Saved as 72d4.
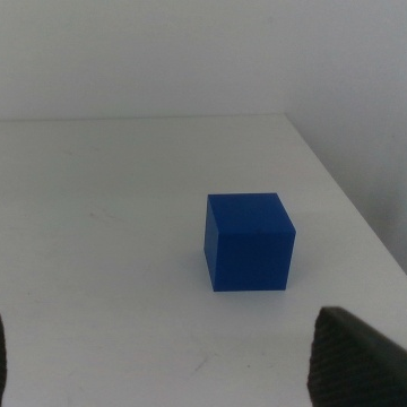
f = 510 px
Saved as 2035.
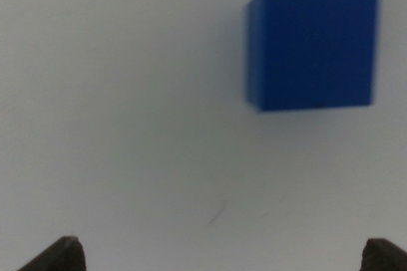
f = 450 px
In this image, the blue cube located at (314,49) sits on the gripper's right.
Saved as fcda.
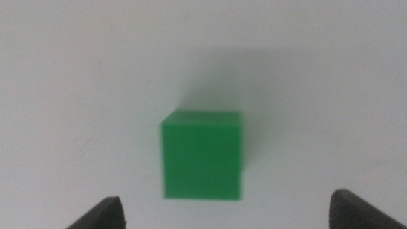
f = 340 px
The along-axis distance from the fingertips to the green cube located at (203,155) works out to 0.085 m.
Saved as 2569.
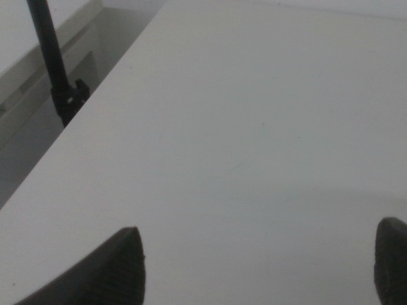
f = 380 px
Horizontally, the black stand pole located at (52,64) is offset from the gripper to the left.
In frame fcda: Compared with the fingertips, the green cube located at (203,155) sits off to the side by 0.013 m to the left.
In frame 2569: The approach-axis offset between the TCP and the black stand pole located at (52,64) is 0.341 m.
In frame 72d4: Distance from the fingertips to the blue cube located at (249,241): 0.233 m.
